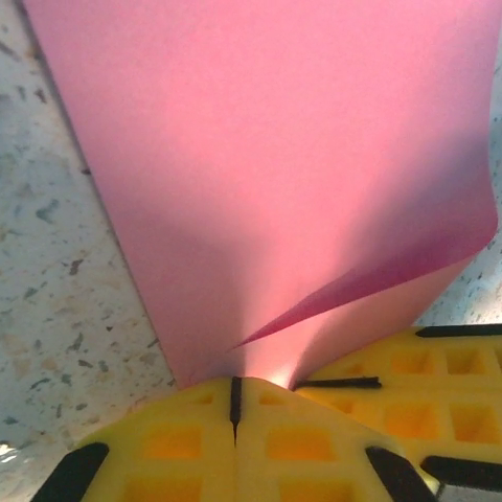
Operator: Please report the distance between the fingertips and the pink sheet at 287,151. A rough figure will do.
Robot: 6 cm away.
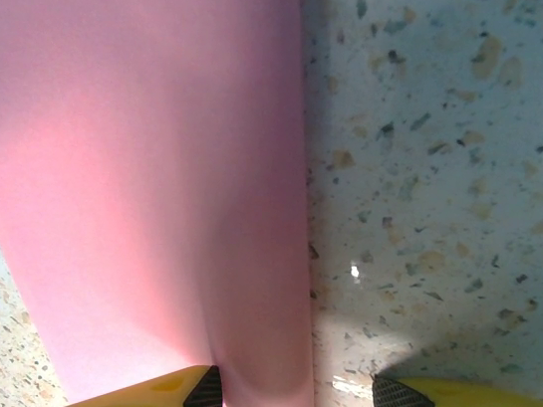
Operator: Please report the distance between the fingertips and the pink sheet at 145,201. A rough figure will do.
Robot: 6 cm away.
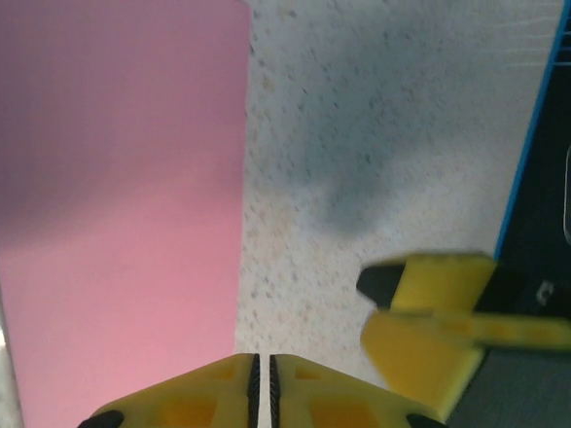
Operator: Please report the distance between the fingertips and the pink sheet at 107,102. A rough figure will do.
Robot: 9 cm away.
